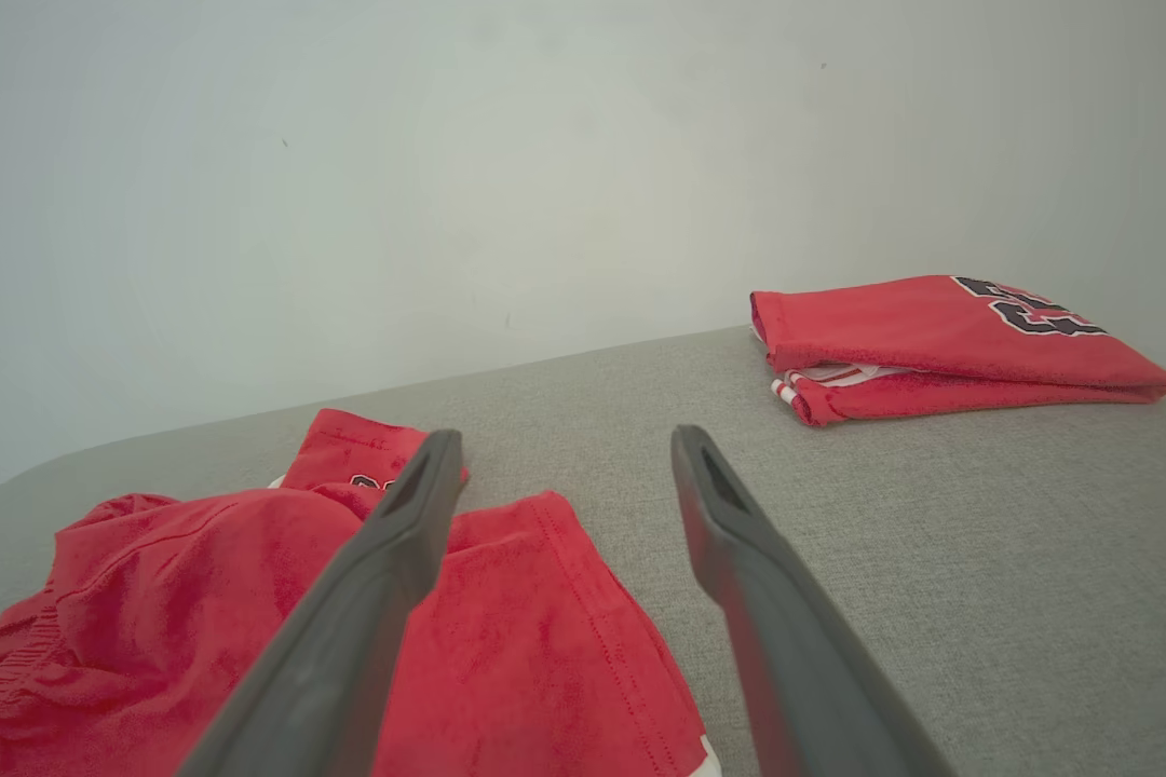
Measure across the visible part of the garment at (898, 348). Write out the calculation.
Physical size ≈ 20.7 cm
Edges: (767, 357), (1108, 334)
Size in the image = √((1108 - 767)² + (357 - 334)²) = 342 px
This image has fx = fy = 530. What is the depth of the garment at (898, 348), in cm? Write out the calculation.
Distance = focal length × physical size / size in the image = 530 × 20.7 / 342 = 32.1 cm
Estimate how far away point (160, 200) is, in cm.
60.9
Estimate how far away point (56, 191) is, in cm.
60.4
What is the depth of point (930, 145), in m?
0.571
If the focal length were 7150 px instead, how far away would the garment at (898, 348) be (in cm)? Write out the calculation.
Distance = focal length × physical size / size in the image = 7150 × 20.7 / 342 = 432.8 cm
